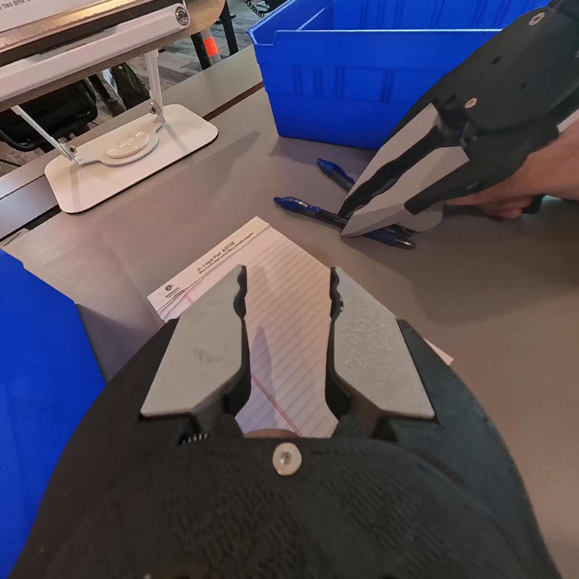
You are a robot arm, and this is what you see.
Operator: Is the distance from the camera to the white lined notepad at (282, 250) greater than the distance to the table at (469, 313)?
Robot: yep
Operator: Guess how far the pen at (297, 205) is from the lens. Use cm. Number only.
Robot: 24.0
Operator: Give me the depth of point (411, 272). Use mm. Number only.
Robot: 195
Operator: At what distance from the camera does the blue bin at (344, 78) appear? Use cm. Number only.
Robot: 23.0
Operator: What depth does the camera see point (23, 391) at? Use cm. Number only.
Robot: 11.0
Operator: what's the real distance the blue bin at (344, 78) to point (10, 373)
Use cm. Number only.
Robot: 32.1
